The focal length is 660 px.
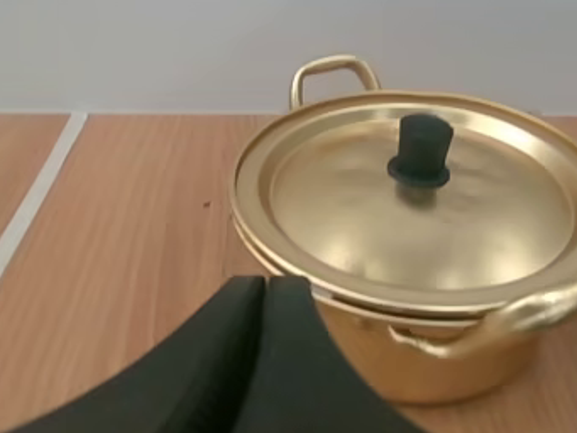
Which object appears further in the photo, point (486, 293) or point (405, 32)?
point (405, 32)

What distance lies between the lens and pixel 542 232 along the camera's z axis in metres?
0.26

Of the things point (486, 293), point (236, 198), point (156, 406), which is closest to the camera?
point (156, 406)

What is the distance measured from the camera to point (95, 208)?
15.80 inches

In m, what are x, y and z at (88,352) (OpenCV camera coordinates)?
(-0.089, 0.060, 0.312)

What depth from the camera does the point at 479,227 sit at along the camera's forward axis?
0.26 metres

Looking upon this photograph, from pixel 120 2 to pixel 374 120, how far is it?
21.4cm

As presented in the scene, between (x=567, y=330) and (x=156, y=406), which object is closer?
(x=156, y=406)

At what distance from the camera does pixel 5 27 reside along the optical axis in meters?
0.46

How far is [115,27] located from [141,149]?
8.8 cm

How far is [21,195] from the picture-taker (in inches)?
16.27

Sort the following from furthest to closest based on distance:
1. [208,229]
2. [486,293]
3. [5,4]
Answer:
1. [5,4]
2. [208,229]
3. [486,293]

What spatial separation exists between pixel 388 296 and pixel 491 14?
29.5 cm

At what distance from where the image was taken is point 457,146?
1.036ft

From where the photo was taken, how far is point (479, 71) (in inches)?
18.67

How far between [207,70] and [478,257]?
290 millimetres

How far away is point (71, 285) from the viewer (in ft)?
1.15

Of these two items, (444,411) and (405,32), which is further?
(405,32)

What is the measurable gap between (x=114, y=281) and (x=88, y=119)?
18.4 cm

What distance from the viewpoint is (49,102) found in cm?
49.5

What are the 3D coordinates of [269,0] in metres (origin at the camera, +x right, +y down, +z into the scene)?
(-0.013, -0.149, 0.445)

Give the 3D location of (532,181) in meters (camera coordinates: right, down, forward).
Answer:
(0.111, -0.016, 0.293)

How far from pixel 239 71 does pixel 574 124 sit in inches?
10.16
